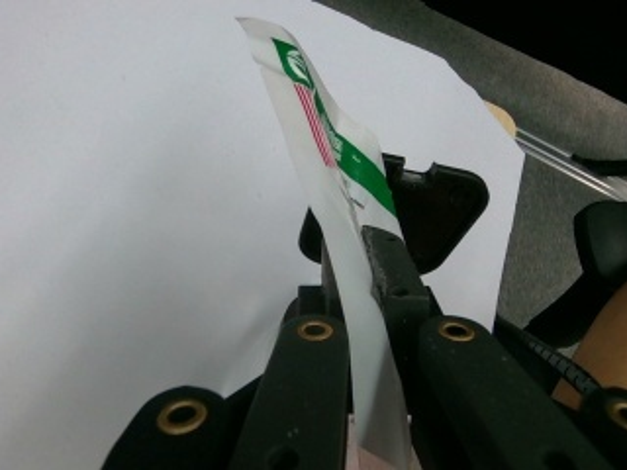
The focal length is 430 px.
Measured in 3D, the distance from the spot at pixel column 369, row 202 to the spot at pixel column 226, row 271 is 19.7 centimeters.
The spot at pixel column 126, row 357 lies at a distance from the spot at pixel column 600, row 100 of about 165.8 centimeters.
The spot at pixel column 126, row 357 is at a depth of 26.7 centimeters.
